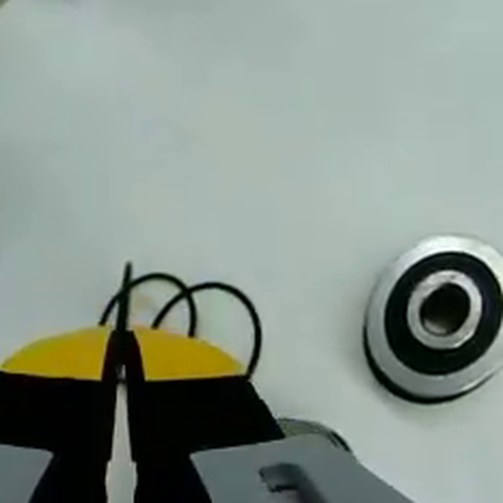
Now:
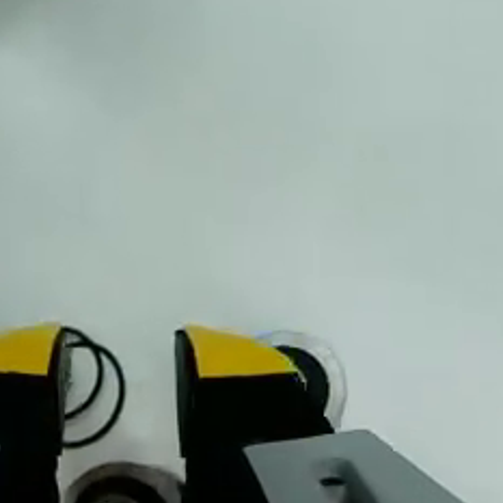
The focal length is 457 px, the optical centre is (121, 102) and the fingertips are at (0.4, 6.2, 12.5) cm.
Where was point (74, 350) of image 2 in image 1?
[193, 294]
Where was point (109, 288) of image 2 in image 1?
[223, 224]
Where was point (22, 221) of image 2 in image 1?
[120, 168]
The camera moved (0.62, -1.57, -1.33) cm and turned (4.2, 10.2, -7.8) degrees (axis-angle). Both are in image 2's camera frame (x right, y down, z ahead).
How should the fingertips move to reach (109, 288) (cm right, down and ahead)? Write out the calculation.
Same point in image 1: (223, 224)
Lens distortion: too large to triangulate
Estimated depth ≈ 17.9 cm
Right of the camera ≈ -0.5 cm
Down from the camera ≈ 7.7 cm
From the fingertips = (right, down, depth) − fingertips = (-0.5, 7.7, 17.9) − (0.4, 6.2, 12.5) = (-0.9, 1.5, 5.4) cm
If I closed now, would that point be between the fingertips? no
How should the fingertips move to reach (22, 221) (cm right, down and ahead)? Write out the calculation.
Same point in image 1: (120, 168)
Lens distortion: too large to triangulate
Estimated depth ≈ 22.8 cm
Right of the camera ≈ -5.2 cm
Down from the camera ≈ 6.1 cm
From the fingertips = (right, down, depth) − fingertips = (-5.2, 6.1, 22.8) − (0.4, 6.2, 12.5) = (-5.6, -0.1, 10.3) cm
If I closed now, would that point be between the fingertips? no
